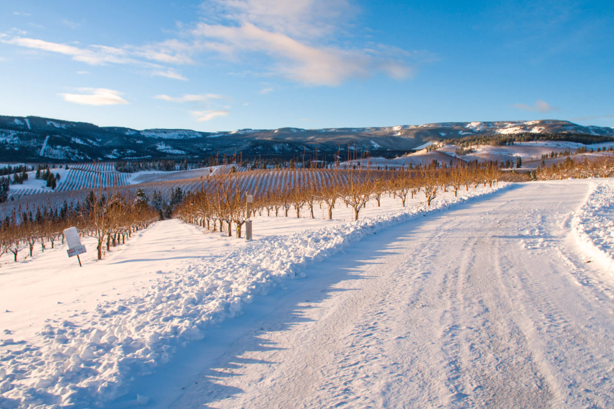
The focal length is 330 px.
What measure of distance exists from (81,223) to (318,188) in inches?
1256

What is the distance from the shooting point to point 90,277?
10575mm

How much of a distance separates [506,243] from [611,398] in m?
7.17

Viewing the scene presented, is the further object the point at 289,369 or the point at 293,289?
the point at 293,289

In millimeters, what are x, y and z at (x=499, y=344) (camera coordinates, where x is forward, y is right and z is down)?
(3741, 2210, 1601)

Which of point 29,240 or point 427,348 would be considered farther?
point 29,240

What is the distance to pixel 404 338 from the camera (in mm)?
3963

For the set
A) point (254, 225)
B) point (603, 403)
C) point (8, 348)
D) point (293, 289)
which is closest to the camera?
point (603, 403)

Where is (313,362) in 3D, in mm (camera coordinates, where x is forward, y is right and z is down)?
(3608, 70, 1716)

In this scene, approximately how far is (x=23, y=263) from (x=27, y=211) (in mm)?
69611

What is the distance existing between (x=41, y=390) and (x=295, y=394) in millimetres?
2395

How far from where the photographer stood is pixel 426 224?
43.9ft

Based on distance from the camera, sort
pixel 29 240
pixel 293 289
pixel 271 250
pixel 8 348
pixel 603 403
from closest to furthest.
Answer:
pixel 603 403
pixel 8 348
pixel 293 289
pixel 271 250
pixel 29 240

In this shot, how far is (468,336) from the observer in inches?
155

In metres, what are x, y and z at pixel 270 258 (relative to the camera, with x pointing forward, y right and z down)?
(8.33, -0.89, 1.36)

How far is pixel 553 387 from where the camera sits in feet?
9.72

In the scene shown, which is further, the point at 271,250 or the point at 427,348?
the point at 271,250

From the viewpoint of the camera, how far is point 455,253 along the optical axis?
8214 mm

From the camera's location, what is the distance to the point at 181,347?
13.3 ft

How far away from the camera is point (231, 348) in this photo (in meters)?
4.08

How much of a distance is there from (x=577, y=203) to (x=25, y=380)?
21938mm

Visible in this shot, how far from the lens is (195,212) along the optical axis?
2688 cm

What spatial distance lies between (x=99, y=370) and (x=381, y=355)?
2.98 m
